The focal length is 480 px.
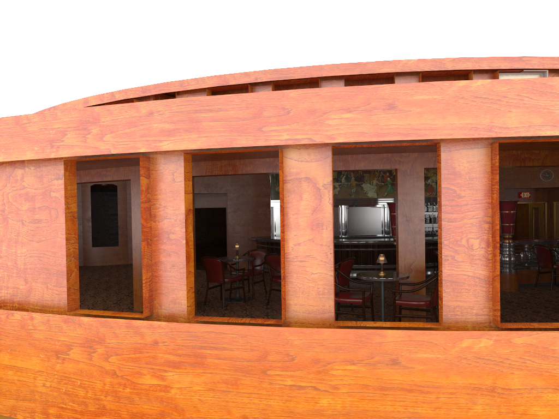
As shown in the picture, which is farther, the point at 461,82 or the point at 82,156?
the point at 82,156

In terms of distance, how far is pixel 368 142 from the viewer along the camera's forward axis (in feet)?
13.0

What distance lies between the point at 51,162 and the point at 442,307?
388 cm

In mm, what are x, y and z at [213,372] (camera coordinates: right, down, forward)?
(-550, 1311, 4047)

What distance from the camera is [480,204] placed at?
3863 millimetres

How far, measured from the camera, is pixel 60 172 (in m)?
4.75

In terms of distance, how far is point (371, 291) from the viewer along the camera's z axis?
6230 millimetres

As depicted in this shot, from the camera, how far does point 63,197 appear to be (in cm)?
475

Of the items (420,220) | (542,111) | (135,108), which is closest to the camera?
(542,111)

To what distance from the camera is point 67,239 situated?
4.56m

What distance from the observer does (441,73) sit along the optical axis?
254 inches

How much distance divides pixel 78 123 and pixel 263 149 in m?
1.75

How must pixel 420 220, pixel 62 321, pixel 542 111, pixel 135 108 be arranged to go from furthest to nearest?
pixel 420 220 → pixel 62 321 → pixel 135 108 → pixel 542 111

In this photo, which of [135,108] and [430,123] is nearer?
[430,123]

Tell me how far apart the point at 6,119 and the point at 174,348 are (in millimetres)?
2793

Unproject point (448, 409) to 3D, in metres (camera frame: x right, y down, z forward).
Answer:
(1.29, 1.48, 3.70)

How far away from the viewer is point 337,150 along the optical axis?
5.92 metres

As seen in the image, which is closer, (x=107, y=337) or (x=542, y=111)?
(x=542, y=111)

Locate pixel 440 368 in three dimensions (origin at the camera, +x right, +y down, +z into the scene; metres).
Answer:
(1.23, 1.17, 3.70)

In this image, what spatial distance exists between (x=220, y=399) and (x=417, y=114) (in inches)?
110

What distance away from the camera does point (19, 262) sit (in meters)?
5.00

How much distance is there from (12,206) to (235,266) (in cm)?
1062

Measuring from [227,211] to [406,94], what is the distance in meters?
12.5
